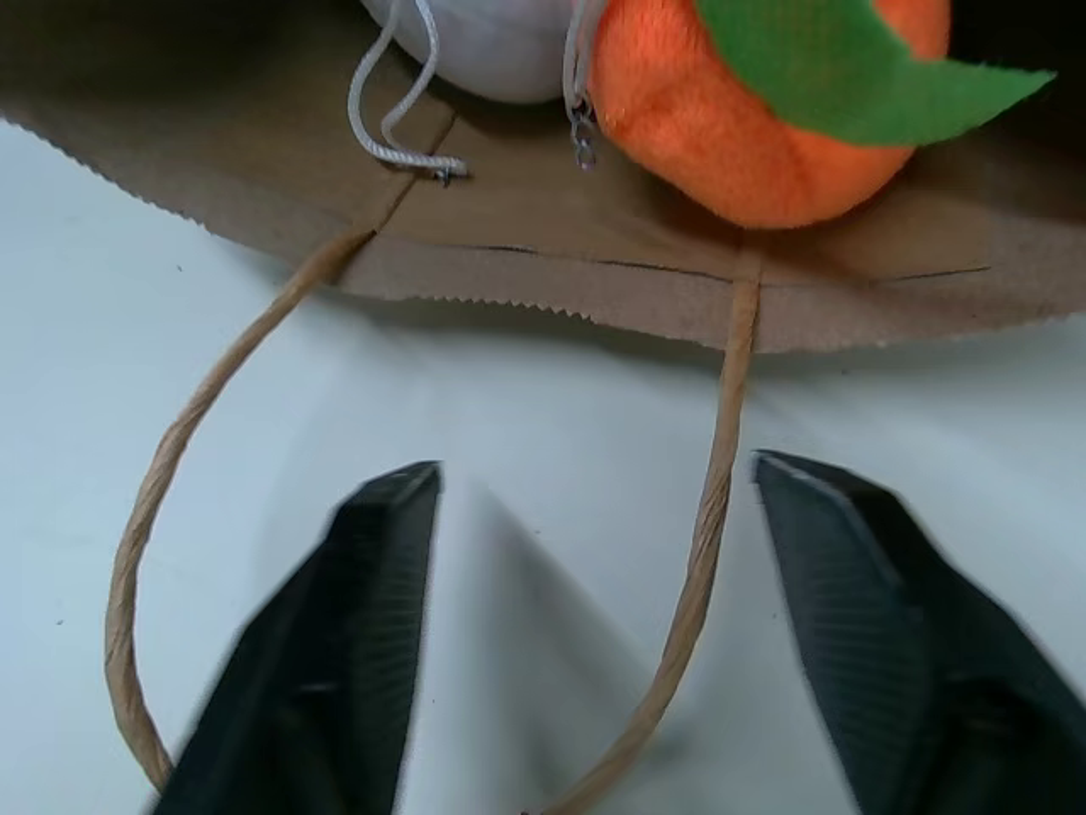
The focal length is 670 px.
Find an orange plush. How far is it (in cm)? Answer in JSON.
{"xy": [669, 101], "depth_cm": 10.7}
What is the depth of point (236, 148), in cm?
14.4
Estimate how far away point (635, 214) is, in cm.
13.5
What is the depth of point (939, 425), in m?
0.120
